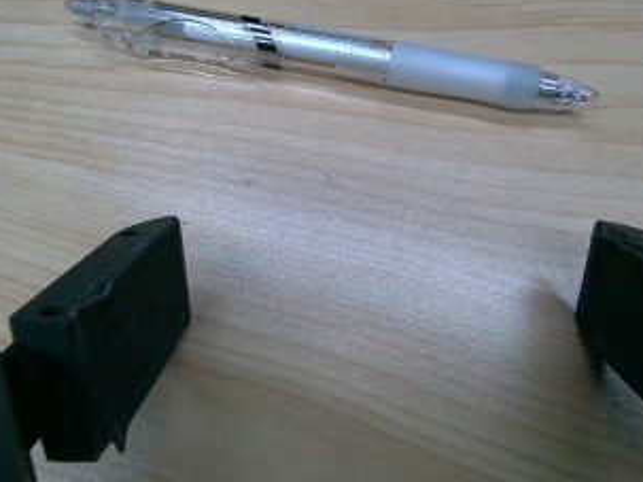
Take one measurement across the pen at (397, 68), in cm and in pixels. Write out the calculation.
True span ≈ 15.0 cm
Endpoints: (73, 16), (594, 100)
Span in the image = √((594 − 73)² + (100 − 16)²) = 528 px
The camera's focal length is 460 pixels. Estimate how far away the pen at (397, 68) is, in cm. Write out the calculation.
Distance from the camera = focal length × true span ÷ span in the image = 460 × 15.0 ÷ 528 = 13.1 cm
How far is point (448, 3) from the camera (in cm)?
14.4
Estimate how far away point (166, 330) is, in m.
0.081
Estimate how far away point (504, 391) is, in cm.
9.3
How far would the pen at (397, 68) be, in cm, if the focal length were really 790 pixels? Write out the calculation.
Distance from the camera = focal length × true span ÷ span in the image = 790 × 15.0 ÷ 528 = 22.4 cm
